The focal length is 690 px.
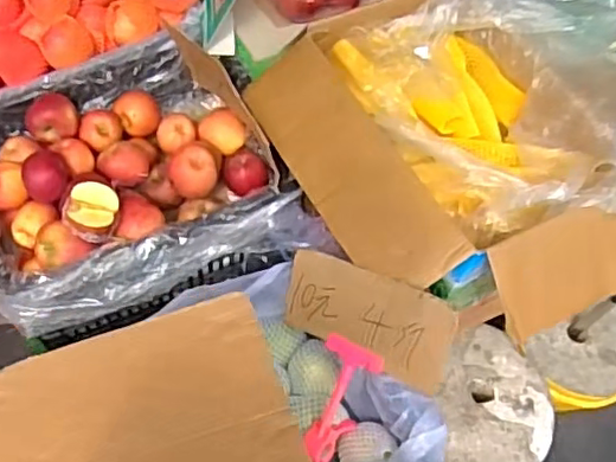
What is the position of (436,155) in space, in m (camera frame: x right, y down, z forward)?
(0.179, -0.106, 1.005)

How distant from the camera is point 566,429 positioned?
1.683m

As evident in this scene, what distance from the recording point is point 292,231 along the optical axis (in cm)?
115.2

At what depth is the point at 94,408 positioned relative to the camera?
29.21 inches

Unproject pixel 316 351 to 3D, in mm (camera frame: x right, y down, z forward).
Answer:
(12, 178, 1035)

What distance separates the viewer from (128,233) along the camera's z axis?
101.1cm

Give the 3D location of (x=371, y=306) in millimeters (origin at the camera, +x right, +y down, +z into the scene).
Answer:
(83, 100, 937)

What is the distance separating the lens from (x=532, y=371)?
4.208 feet

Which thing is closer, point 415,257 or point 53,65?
point 415,257

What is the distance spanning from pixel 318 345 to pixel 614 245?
0.427 meters

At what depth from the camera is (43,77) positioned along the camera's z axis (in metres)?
1.143

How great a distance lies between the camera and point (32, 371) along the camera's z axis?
0.767 meters

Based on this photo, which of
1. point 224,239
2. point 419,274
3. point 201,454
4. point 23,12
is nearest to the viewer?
point 201,454

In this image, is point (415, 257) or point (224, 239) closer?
point (415, 257)

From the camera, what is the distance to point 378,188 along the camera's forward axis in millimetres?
959

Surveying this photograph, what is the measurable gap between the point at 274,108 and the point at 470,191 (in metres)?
0.317

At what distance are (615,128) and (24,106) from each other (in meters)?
0.932

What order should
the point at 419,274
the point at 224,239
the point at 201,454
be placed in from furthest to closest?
the point at 224,239, the point at 419,274, the point at 201,454

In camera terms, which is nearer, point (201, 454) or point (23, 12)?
point (201, 454)

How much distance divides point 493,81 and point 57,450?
87.7cm

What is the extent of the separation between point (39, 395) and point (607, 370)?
1141 mm

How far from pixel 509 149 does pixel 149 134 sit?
1.946 feet

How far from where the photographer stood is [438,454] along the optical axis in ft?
2.909
